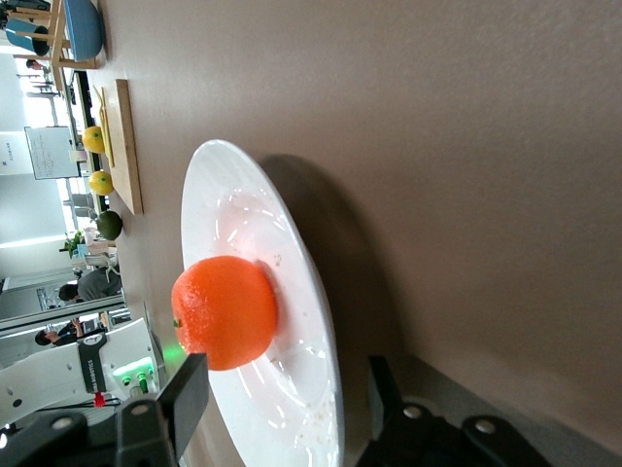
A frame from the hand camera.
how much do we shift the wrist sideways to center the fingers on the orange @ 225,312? Maybe 0.040 m to the left.
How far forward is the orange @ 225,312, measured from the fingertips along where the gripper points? Looks like 0.058 m.
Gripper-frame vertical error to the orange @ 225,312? It's 0.008 m up.
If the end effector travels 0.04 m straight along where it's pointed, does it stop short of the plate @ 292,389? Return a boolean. True
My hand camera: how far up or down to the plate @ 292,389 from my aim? Nudge it 0.051 m down.
